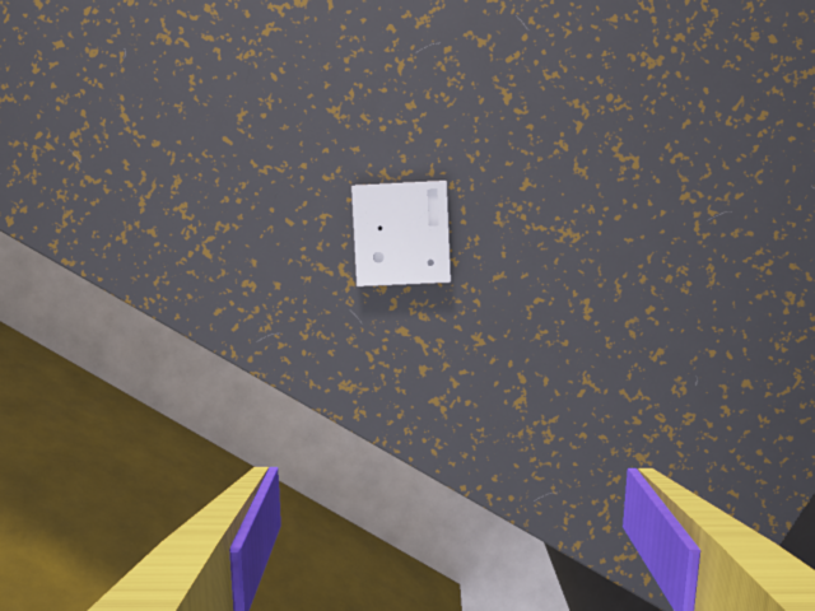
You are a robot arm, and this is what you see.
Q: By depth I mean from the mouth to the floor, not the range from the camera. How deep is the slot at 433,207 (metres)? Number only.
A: 0.003
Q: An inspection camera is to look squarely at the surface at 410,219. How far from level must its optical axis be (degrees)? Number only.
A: 90
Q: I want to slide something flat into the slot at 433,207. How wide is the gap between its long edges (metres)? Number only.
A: 0.007
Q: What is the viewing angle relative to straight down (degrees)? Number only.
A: 5
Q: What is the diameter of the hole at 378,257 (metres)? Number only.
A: 0.008
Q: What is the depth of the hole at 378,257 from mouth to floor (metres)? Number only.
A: 0.004
